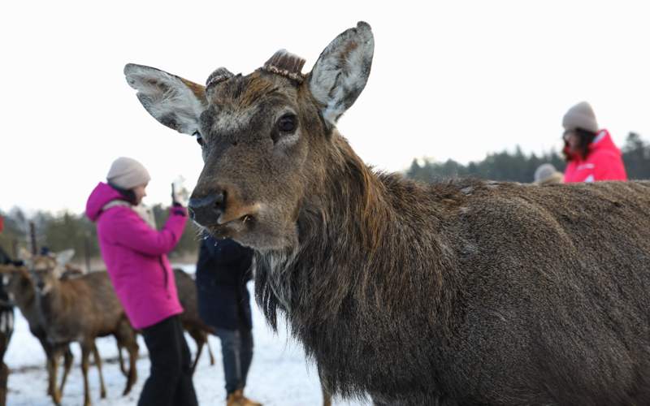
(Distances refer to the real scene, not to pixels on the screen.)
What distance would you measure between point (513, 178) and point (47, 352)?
14239mm

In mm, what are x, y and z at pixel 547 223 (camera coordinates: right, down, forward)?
(1085, 101, 3035)

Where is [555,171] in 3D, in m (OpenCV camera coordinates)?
(3.67, -0.50, 9.91)

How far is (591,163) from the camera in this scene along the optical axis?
509 cm

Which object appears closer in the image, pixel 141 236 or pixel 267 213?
pixel 267 213

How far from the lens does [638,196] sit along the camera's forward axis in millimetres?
3373

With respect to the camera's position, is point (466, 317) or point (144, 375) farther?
point (144, 375)

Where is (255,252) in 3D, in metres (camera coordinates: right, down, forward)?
(-0.35, 0.24, 3.09)

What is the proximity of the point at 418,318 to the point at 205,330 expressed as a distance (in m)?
8.08

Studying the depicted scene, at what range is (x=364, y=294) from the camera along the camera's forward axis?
290 centimetres

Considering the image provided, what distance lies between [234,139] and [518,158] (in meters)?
20.1

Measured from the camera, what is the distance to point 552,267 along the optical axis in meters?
2.89

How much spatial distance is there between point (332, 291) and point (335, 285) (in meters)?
0.03

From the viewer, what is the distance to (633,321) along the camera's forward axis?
2.91 metres

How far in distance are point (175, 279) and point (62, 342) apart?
2.05m

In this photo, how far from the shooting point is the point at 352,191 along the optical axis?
9.89 ft

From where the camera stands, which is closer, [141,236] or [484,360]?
[484,360]

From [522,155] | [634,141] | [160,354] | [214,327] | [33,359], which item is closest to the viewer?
[160,354]

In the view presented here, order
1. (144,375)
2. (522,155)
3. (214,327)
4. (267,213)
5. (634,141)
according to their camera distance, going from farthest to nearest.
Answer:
(634,141), (522,155), (144,375), (214,327), (267,213)

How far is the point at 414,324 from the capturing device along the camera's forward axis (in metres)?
2.86

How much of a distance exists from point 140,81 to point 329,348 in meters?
1.78

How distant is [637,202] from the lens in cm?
331

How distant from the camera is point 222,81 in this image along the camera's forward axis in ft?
10.1
